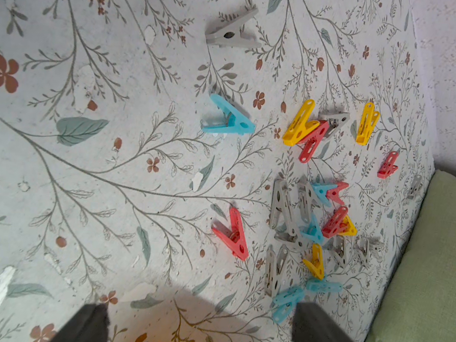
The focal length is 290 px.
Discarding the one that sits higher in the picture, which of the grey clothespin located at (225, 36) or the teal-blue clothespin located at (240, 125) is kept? The teal-blue clothespin.
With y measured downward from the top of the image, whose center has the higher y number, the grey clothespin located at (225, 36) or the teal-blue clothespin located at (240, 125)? The teal-blue clothespin.
